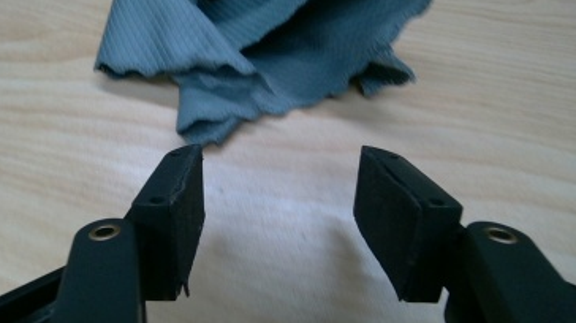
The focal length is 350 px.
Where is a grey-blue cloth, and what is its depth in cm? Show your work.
Pixel: (266, 62)
Edge pixels: (97, 57), (396, 57)
Apparent span = 396 - 97 = 299 px
Actual span ≈ 12.3 cm
Distance = focal length · actual span / apparent span = 350 · 12.3 / 299 = 14.4 cm
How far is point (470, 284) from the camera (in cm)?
6.2
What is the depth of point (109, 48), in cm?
14.8
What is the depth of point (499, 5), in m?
0.178
